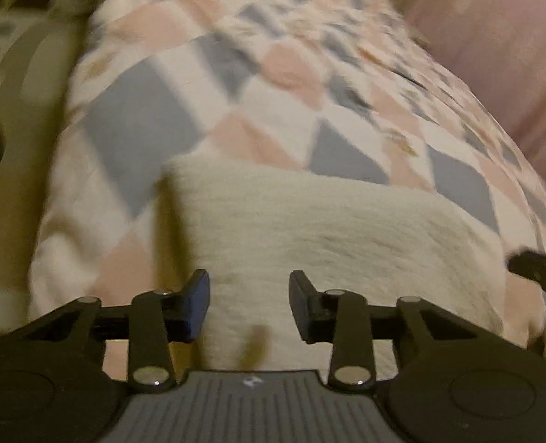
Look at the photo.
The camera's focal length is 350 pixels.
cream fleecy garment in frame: yes
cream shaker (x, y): not in frame
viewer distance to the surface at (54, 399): 0.05 m
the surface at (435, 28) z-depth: 1.96 m
